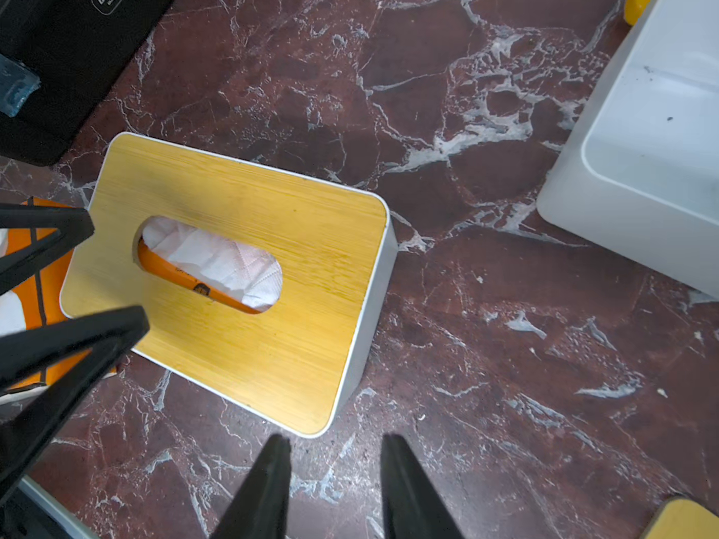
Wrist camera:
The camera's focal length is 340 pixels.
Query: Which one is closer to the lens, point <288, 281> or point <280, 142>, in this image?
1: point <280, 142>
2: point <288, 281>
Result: 2
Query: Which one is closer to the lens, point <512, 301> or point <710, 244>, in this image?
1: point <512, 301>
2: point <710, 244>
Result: 2
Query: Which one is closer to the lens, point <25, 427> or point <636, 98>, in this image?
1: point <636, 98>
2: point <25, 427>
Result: 2
